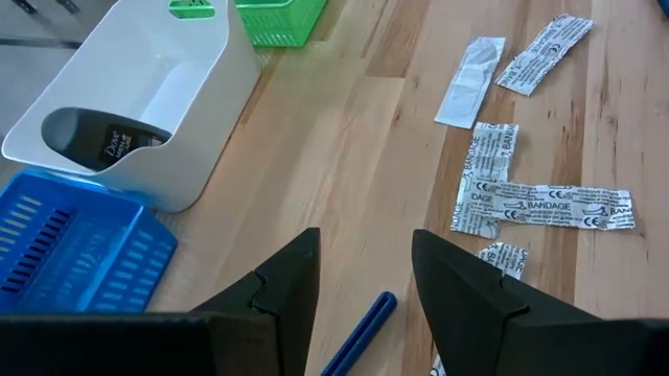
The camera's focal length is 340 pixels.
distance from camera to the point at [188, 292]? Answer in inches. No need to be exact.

The depth is 10 in.

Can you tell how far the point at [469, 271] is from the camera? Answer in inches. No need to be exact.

Somewhere near 3 in.

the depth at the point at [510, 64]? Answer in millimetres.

269 mm from the camera.

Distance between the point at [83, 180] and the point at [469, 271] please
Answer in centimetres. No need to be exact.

They're about 28 cm apart.

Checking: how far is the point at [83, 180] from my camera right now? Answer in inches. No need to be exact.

10 in.

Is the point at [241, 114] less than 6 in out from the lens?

no

